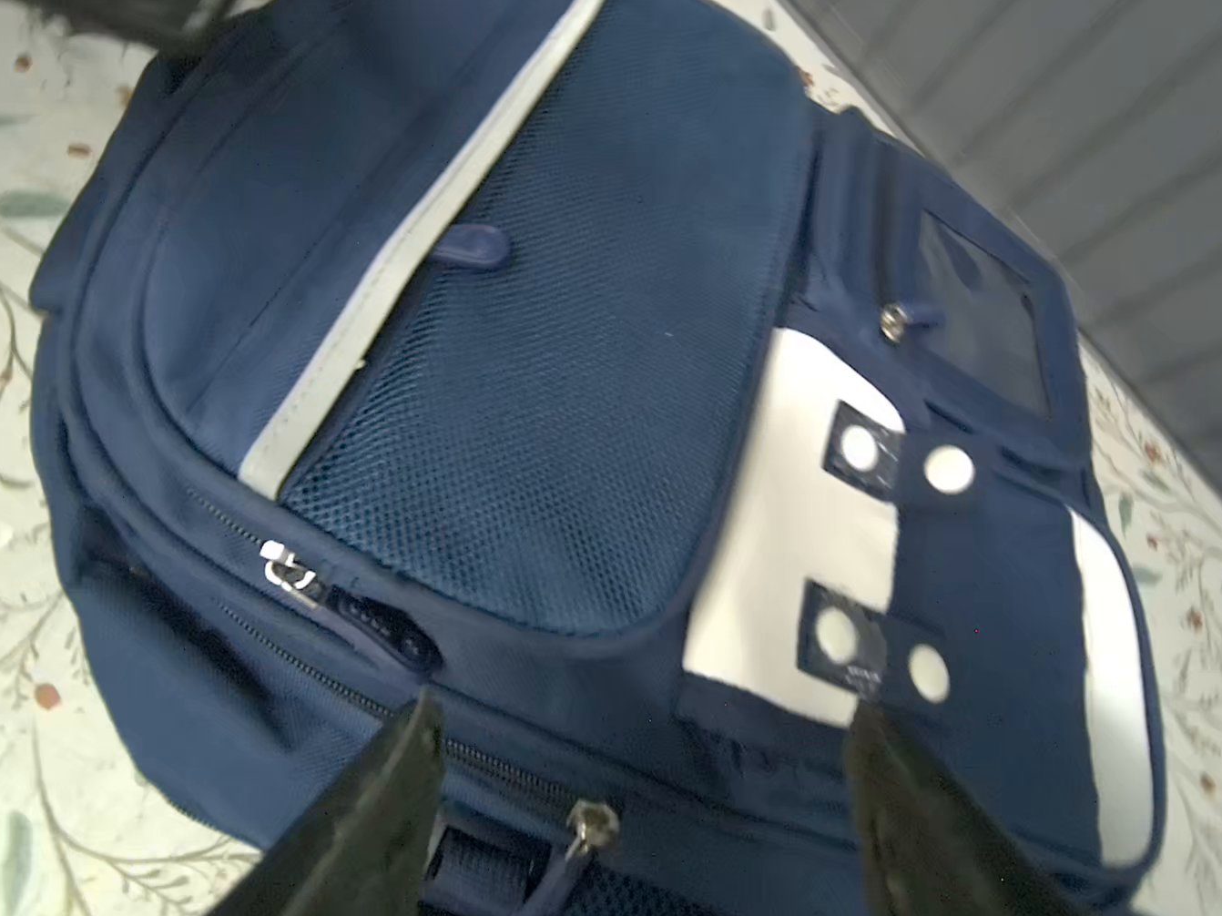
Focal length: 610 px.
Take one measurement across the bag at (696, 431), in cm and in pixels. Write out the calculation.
True size ~ 39.5 cm
Edges: (53, 521), (1082, 378)
Apparent size = sqrt((1082 - 53)**2 + (521 - 378)**2) = 1039 px
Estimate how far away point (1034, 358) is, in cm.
29.2
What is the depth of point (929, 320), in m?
0.26
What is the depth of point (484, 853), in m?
0.15
